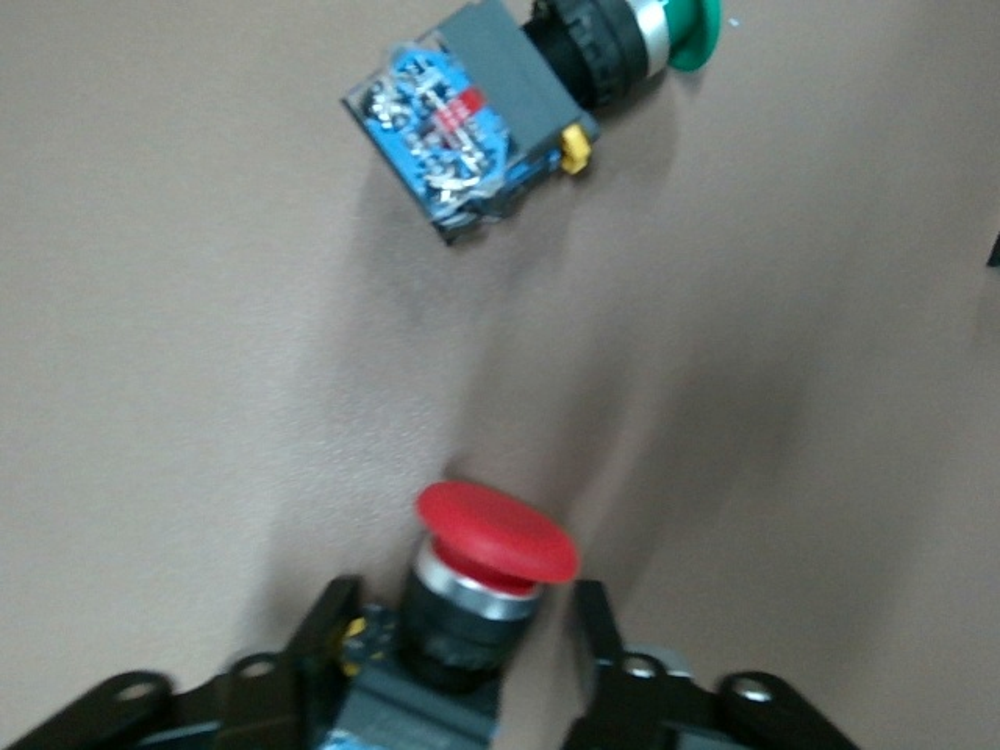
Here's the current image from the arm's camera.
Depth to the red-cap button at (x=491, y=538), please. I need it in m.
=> Roughly 0.131 meters.
